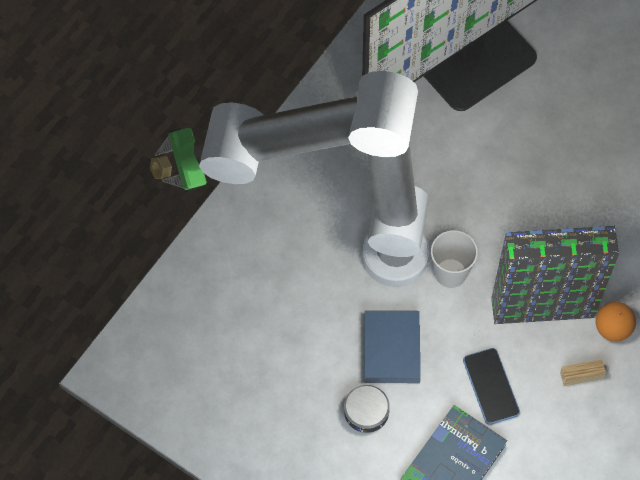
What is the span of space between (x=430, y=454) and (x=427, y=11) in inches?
32.24

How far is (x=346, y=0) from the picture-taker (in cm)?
445.2

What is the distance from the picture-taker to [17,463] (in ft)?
12.84

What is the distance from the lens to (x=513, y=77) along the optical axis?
331.2 cm

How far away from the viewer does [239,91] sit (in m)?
4.34

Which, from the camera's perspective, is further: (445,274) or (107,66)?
(107,66)

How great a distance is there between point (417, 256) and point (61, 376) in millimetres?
1252

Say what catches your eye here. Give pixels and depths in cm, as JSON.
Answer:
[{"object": "block", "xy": [582, 372], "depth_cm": 301.7}, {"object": "can", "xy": [366, 408], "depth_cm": 299.1}]

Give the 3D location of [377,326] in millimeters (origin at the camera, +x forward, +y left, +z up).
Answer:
(3065, -109, -164)

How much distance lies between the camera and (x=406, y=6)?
9.620 feet

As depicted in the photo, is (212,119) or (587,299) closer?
(212,119)

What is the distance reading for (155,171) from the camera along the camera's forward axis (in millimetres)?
2987

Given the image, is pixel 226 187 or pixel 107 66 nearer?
pixel 226 187

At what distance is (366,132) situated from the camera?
102.50 inches

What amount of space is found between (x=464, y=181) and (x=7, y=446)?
140.9 cm

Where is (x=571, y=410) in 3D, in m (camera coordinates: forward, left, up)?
(3.022, -0.470, -0.319)

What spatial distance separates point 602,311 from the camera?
3.04 meters

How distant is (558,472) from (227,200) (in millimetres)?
837
